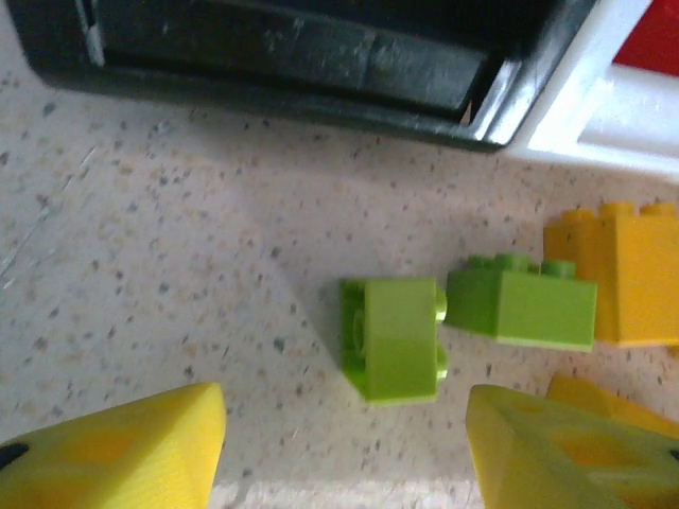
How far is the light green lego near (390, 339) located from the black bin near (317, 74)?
about 67 millimetres
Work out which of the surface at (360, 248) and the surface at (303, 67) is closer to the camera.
the surface at (303, 67)
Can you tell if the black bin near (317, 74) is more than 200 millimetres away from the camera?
no
